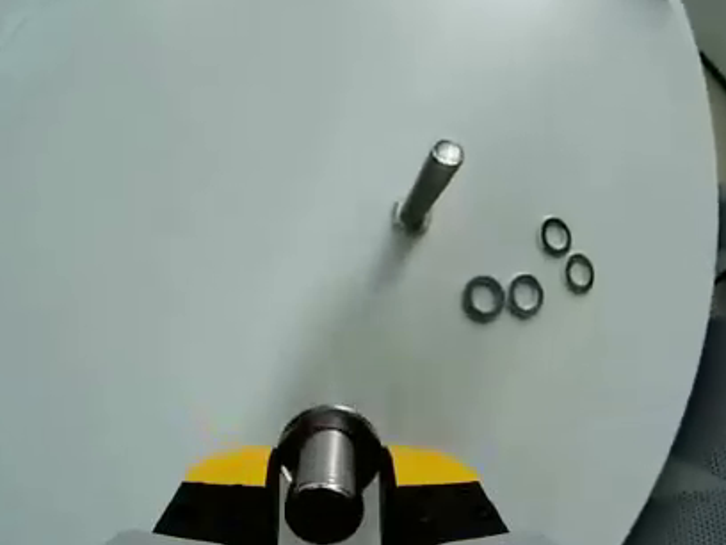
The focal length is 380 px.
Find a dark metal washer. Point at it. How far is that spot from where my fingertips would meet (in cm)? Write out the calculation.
Where the fingertips would meet: at (315, 427), depth ≈ 12.4 cm
Dark metal washer: at (483, 284), depth ≈ 15.0 cm
Ahead = object depth − fingertip depth = 15.0 − 12.4 = 2.6 cm
Right of the fingertips ≈ 7.0 cm
Down from the fingertips ≈ -5.0 cm
Total distance = √(ahead² + right² + down²) = √(2.6² + 7.0² + (-5.0)²) = 9.0 cm
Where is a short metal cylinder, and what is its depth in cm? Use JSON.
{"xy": [411, 212], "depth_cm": 13.9}
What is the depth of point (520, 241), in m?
0.152
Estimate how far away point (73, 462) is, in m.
0.147
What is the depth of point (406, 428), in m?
0.144
